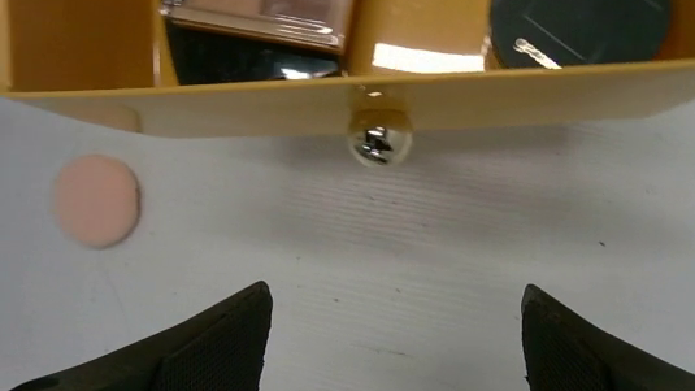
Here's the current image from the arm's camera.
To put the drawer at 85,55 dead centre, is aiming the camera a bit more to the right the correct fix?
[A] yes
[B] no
B
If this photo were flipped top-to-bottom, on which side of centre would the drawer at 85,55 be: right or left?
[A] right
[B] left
B
